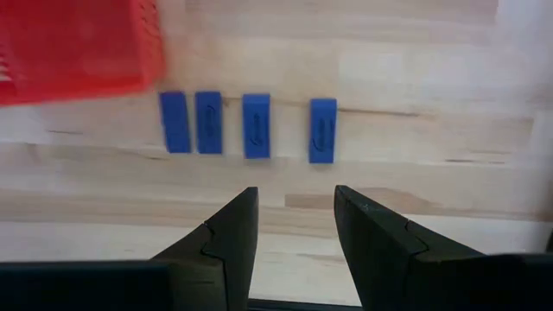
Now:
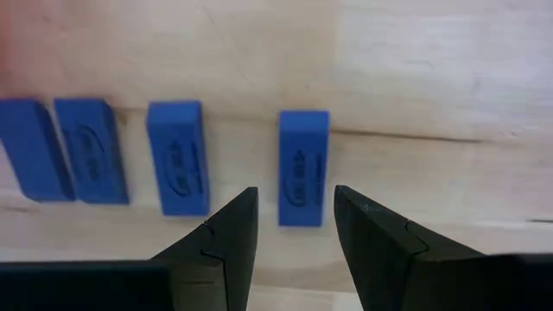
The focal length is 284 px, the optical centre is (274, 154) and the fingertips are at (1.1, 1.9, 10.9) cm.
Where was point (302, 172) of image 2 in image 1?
[323, 131]
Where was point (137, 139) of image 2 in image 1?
[233, 115]
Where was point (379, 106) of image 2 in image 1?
[362, 96]
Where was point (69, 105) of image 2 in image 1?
[203, 96]
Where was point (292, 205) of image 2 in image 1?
[317, 150]
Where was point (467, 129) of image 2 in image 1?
[408, 108]
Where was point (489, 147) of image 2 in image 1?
[419, 118]
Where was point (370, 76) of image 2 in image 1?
[356, 80]
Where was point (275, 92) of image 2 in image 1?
[308, 89]
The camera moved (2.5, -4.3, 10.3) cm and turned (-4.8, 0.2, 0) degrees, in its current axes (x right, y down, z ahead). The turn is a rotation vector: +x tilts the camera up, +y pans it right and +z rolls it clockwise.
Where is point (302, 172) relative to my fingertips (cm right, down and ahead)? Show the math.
Same point in image 1: (323, 131)
Lens distortion: small
Corrected for the turn = (323, 131) rotated by (4.8, -0.2, 0) degrees = (322, 107)
Parallax in y = 107 - 172 = -65 px
Pixels from centre = 107 - 154 = -47 px
Depth = (focal length * move down - pixels from centre * move ahead) / parallax = (284 * (-4.3) - (-47) * 10.3) / (-65) = (-1221.2 - (-484.1)) / (-65) = -737.1 / (-65) = 11.3 cm
Right of the camera = (x - centre x) * depth / focal length = (302 - 274) * 11.3 / 284 = 1.1 cm
Down from the camera = (y - centre y) * depth / focal length = (172 - 154) * 11.3 / 284 = 0.7 cm
From the fingertips = (right, down, depth) - fingertips = (1.1, 0.7, 11.3) - (1.1, 1.9, 10.9) = (0.0, -1.2, 0.4) cm
Is that point where the fingertips would close? maybe
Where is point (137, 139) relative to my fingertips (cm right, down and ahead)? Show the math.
Same point in image 1: (233, 115)
Lens distortion: small
Corrected for the turn = (233, 115) rotated by (4.8, -0.2, 0) degrees = (231, 90)
Parallax in x = 231 - 137 = 94 px
Pixels from centre = 231 - 274 = -43 px
Depth = (focal length * move right - pixels from centre * move ahead) / parallax = (284 * 2.5 - (-43) * 10.3) / 94 = (710 - (-442.9)) / 94 = 1152.9 / 94 = 12.3 cm
Right of the camera = (x - centre x) * depth / focal length = (137 - 274) * 12.3 / 284 = -5.9 cm
Down from the camera = (y - centre y) * depth / focal length = (139 - 154) * 12.3 / 284 = -0.6 cm
From the fingertips = (right, down, depth) - fingertips = (-5.9, -0.6, 12.3) - (1.1, 1.9, 10.9) = (-7.0, -2.5, 1.4) cm
Is that point where the fingertips would close? no
